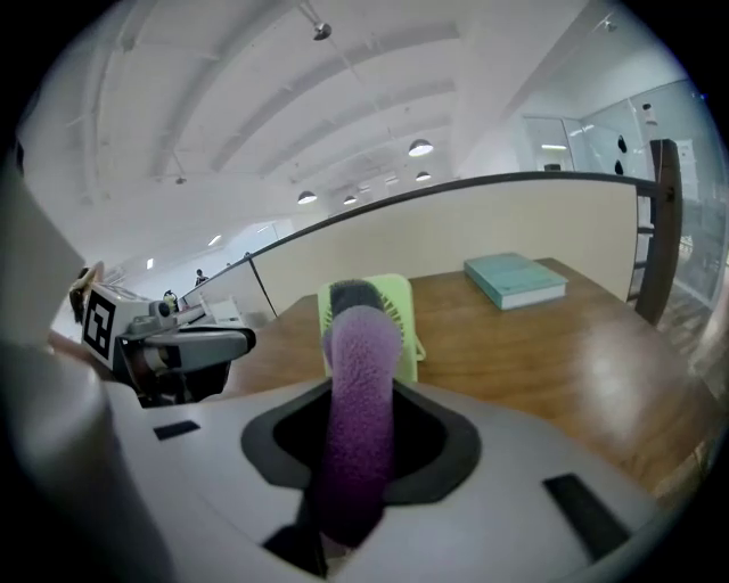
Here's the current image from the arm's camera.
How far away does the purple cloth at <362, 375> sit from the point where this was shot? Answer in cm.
The purple cloth at <362, 375> sits 8.0 cm from the camera.

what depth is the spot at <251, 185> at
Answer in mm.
The range from the camera to the spot at <251, 185> is 3573 mm.

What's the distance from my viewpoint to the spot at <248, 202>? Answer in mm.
The distance from the camera to the spot at <248, 202> is 3808 mm.

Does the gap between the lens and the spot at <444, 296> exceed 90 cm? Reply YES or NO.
NO

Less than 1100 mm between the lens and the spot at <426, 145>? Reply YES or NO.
NO

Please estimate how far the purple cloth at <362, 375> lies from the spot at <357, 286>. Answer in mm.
Measured point to point, the purple cloth at <362, 375> and the spot at <357, 286> are 64 mm apart.

